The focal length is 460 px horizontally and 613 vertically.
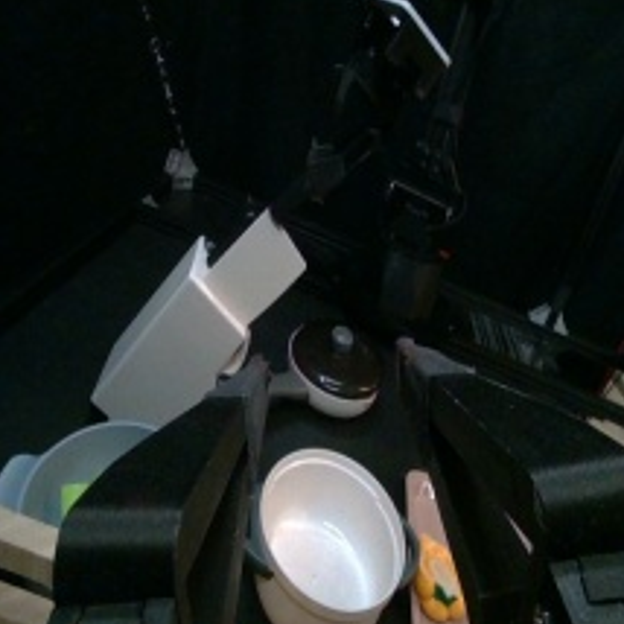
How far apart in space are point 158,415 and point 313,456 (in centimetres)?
15.6

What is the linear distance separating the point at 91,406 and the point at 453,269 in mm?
782

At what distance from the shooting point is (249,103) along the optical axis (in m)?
0.915

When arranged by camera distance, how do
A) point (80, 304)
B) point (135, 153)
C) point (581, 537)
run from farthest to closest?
point (135, 153), point (80, 304), point (581, 537)

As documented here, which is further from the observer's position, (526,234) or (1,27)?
(526,234)

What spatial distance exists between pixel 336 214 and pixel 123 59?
46.4 cm

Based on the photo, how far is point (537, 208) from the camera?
36.93 inches

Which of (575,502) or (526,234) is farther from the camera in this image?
(526,234)

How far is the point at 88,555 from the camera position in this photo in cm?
7.1

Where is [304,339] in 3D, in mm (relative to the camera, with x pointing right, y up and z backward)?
(-9, -26, -581)

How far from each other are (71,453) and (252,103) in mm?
690

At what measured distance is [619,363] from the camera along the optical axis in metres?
0.968

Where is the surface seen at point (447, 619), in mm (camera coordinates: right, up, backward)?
(115, -196, -388)

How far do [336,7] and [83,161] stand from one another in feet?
1.627

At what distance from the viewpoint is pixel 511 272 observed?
3.265 feet

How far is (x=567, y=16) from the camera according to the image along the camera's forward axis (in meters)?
0.829

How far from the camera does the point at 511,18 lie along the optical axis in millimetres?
845

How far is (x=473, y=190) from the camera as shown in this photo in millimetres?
954

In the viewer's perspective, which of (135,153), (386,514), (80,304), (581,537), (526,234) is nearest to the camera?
(581,537)

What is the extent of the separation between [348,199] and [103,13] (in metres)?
0.514

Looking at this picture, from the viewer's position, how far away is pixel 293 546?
1.321 feet

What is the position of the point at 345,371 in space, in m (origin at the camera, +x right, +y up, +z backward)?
(0.041, -0.054, -0.554)

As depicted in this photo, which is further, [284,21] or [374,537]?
[284,21]
